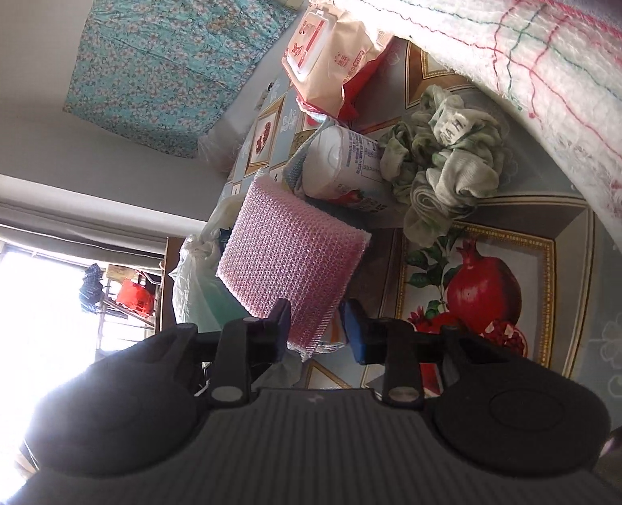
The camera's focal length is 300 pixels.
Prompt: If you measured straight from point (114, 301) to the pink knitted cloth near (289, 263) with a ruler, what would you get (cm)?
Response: 279.3 cm.

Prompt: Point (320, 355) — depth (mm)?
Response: 264 mm.

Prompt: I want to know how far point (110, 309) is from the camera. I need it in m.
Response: 2.341 m.

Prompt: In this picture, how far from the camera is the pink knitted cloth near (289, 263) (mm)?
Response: 160 mm.

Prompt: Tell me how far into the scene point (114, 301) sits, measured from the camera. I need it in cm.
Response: 228.0 cm.

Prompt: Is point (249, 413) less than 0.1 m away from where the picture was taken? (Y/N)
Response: Y.

